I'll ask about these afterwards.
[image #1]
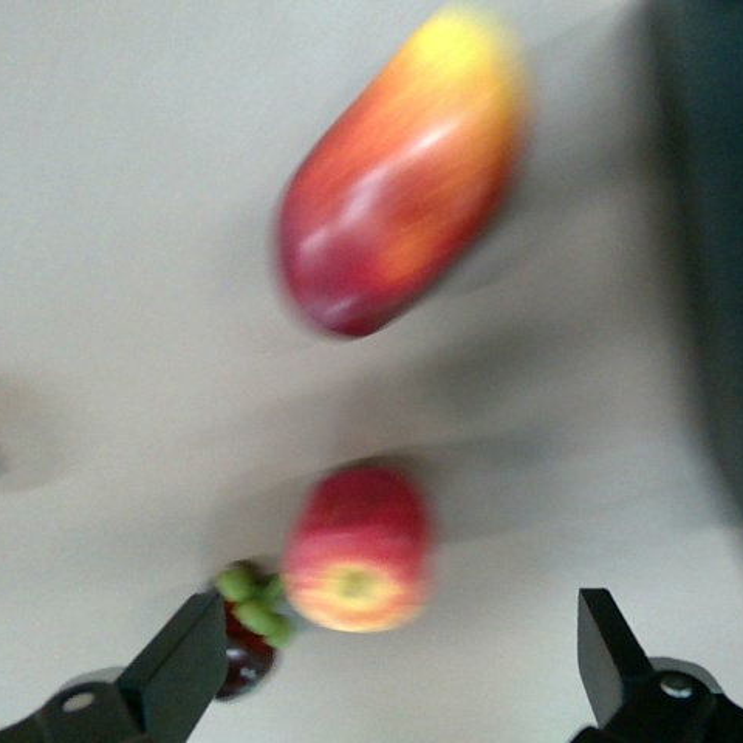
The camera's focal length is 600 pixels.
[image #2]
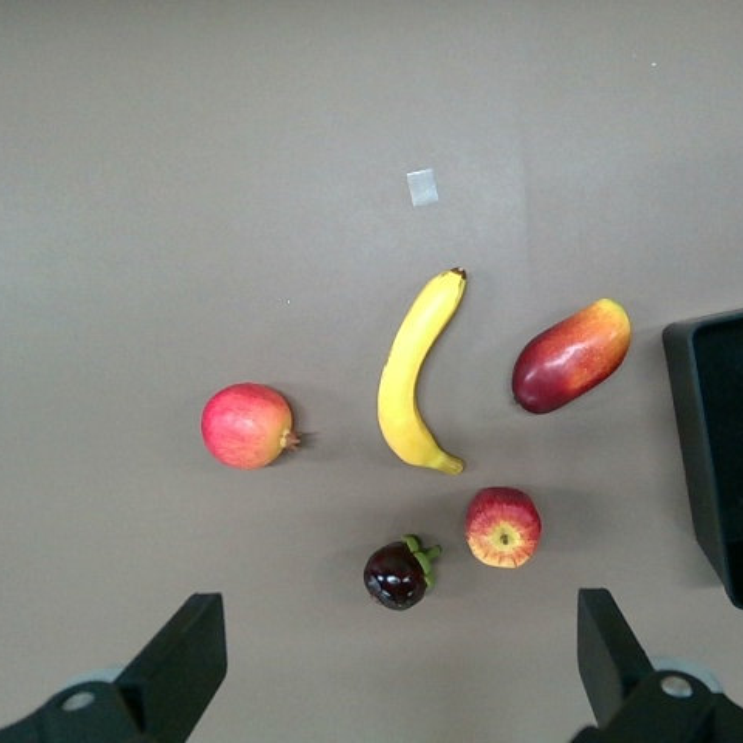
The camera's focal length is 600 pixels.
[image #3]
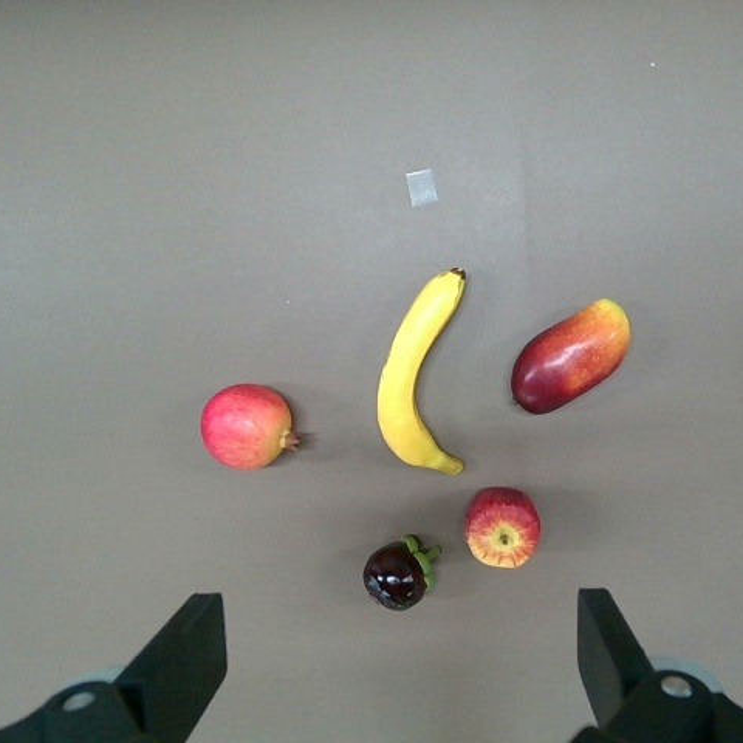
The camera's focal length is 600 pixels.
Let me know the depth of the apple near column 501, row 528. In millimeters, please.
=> Roughly 516 mm
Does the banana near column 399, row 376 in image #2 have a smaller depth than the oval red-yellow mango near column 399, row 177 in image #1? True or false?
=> False
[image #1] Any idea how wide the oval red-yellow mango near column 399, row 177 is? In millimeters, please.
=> Roughly 60 mm
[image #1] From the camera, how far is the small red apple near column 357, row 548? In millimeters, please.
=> Roughly 256 mm
